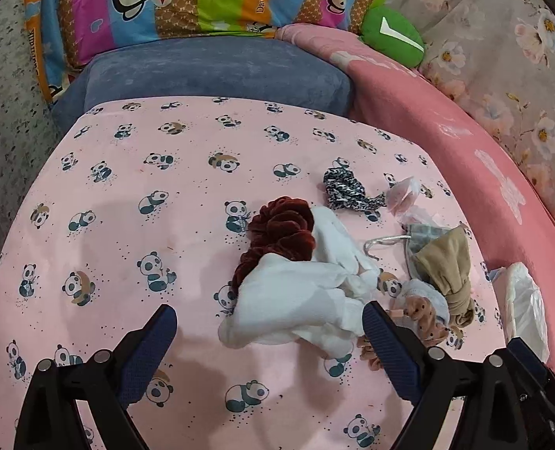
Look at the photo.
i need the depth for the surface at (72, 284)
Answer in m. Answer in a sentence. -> The distance from the camera to the surface at (72, 284) is 0.143 m.
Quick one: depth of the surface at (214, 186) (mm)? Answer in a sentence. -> The surface at (214, 186) lies at roughly 231 mm from the camera.
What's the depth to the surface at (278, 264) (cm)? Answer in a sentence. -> The surface at (278, 264) is at a depth of 13.5 cm.
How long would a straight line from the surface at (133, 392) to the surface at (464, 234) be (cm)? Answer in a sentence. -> The surface at (464, 234) lies at a distance from the surface at (133, 392) of about 27.7 cm.
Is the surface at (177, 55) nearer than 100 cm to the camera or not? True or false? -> True
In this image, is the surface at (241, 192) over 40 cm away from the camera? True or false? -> False
